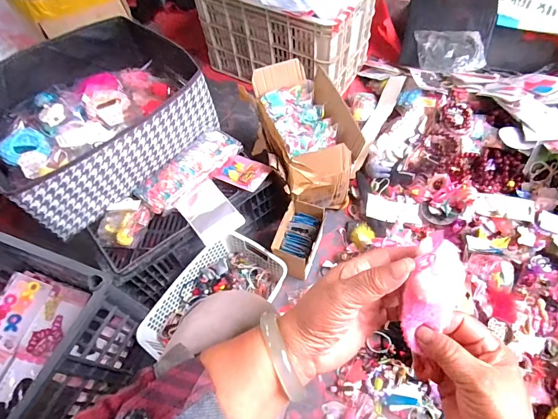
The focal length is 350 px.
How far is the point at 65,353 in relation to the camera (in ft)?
1.832

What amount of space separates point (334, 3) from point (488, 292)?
2.624ft

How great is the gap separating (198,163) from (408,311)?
0.586m

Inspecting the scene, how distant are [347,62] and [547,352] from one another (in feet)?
3.163

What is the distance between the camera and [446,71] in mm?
1071

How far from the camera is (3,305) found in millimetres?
780

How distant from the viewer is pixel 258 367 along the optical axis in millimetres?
264

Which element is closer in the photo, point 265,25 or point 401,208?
point 401,208

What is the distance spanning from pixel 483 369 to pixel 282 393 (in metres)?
0.155

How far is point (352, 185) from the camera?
3.200 feet

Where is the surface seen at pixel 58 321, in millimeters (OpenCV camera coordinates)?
(-453, 232, 760)

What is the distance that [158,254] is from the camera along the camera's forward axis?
727mm

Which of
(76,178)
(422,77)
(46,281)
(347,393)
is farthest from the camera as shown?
(422,77)

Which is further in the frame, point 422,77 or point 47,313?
point 422,77

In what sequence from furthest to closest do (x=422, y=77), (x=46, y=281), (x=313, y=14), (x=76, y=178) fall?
(x=422, y=77) → (x=313, y=14) → (x=46, y=281) → (x=76, y=178)

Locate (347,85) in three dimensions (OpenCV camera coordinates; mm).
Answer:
(245, -437, 1207)

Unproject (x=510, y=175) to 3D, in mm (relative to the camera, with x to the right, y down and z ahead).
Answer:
(622, -92, 884)

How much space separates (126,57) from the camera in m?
0.868

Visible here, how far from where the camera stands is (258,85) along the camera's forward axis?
2.935 feet

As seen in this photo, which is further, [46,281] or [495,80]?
[495,80]

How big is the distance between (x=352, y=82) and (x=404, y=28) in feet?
0.871

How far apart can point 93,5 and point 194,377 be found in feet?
4.311

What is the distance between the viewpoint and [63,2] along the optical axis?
113.3 centimetres
